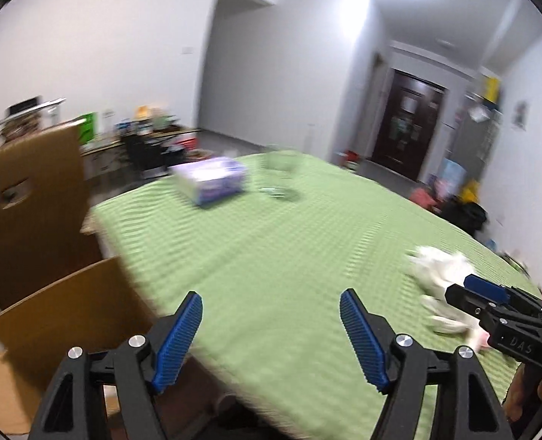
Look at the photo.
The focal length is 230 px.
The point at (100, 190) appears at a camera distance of 178 cm.
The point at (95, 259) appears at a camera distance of 48 cm.
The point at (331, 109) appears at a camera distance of 267 cm.
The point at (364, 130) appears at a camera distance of 378 cm.
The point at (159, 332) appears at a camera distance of 8 cm.
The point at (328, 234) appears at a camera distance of 45 cm.
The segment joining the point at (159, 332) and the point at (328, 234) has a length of 40 cm.
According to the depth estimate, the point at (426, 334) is 26 cm from the camera.
